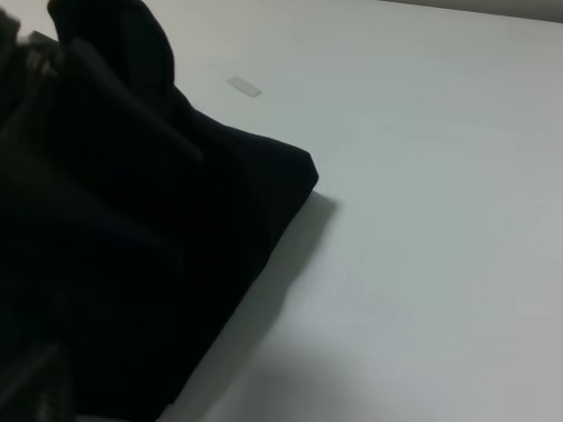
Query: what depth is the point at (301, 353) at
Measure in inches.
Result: 14.6 inches
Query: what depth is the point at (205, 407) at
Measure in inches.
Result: 13.7 inches
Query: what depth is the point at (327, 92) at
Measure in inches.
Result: 21.5 inches
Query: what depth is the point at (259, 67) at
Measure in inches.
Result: 22.4 inches
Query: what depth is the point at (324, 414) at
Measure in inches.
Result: 13.6 inches
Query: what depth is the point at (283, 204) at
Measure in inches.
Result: 16.5 inches
